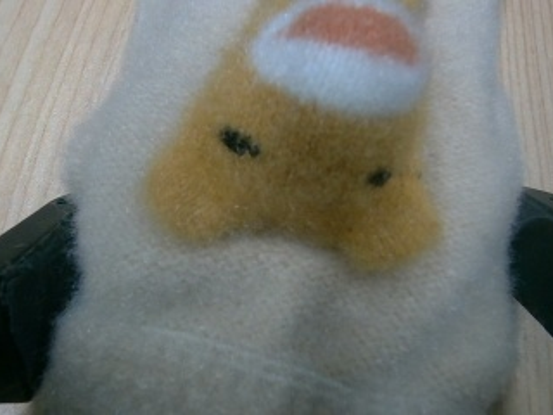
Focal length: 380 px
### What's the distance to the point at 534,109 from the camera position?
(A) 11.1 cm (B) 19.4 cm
A

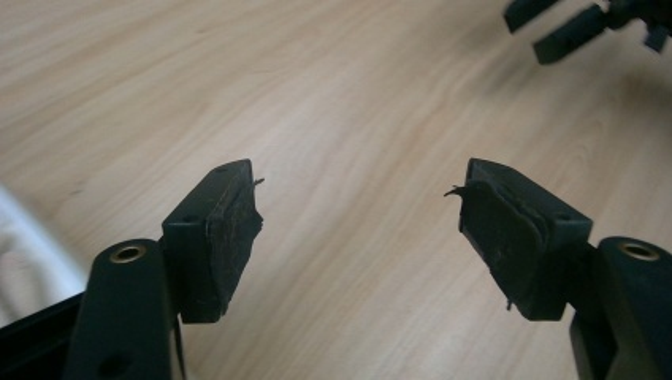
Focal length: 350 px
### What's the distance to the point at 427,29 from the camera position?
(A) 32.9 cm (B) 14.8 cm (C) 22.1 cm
A

